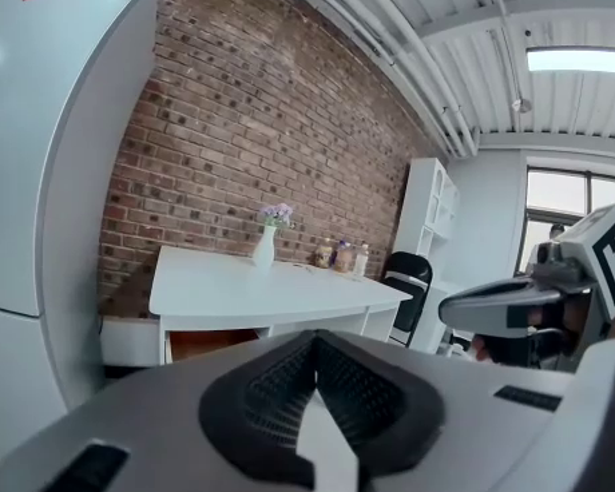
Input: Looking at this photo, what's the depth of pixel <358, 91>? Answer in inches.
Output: Around 50.2 in
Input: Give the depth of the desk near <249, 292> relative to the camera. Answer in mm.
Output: Around 634 mm
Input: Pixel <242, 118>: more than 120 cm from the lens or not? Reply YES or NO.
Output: NO
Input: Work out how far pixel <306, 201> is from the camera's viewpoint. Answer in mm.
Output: Around 1237 mm
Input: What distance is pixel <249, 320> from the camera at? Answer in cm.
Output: Around 56.1 cm
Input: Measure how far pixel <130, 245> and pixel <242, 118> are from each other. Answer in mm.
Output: Around 812 mm
